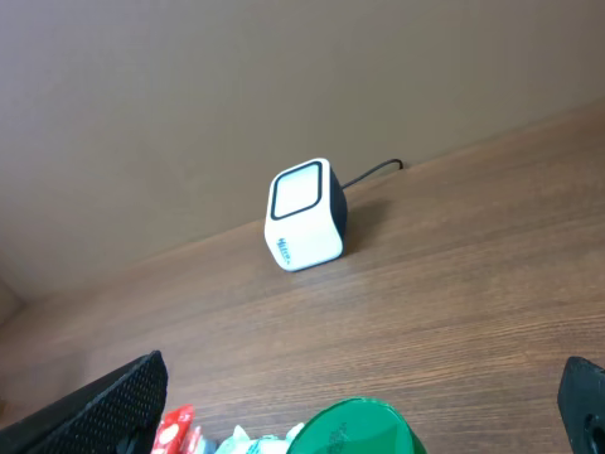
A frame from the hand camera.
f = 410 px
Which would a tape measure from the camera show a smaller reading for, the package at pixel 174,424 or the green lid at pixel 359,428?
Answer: The green lid.
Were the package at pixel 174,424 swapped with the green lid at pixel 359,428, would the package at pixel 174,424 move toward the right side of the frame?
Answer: Yes.
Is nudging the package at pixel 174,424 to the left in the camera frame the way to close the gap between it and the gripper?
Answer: No.
